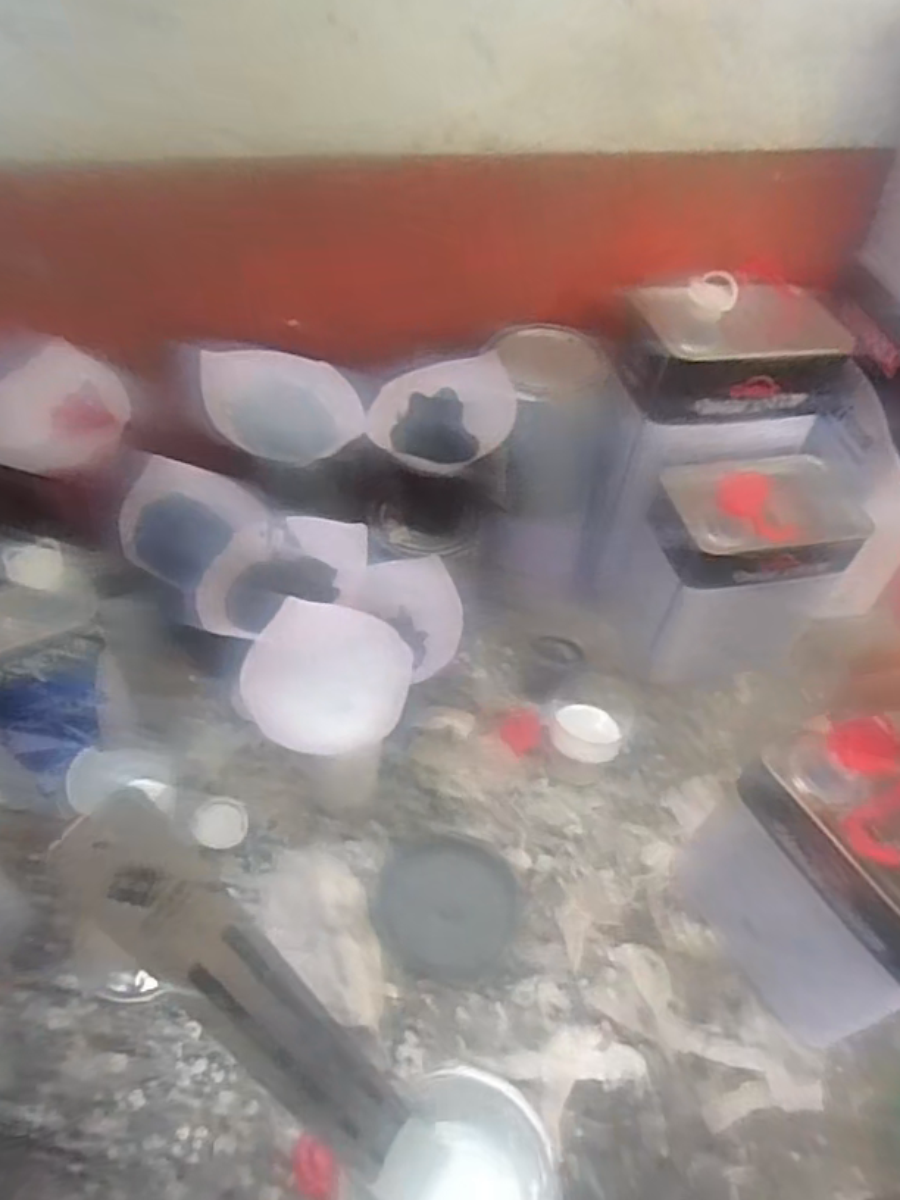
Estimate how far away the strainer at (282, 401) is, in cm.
66.8
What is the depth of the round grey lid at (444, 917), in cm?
62.3
